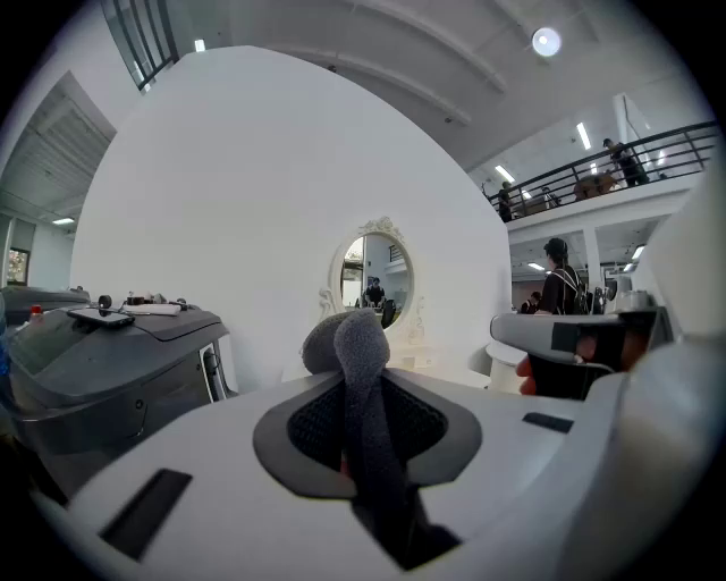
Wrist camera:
Prompt: Of the two, the cloth at x=361, y=376 and the point at x=276, y=310, which is closest to the camera?
Options: the cloth at x=361, y=376 | the point at x=276, y=310
Response: the cloth at x=361, y=376

Prompt: I'm trying to tell which is farther from the camera, the point at x=435, y=174 or the point at x=224, y=209.
Options: the point at x=224, y=209 | the point at x=435, y=174
Response: the point at x=435, y=174

Prompt: Tell me the distance from the camera to the point at x=419, y=369.
Options: 706.4 centimetres | 349.2 centimetres | 85.3 centimetres | 172.6 centimetres
Response: 85.3 centimetres

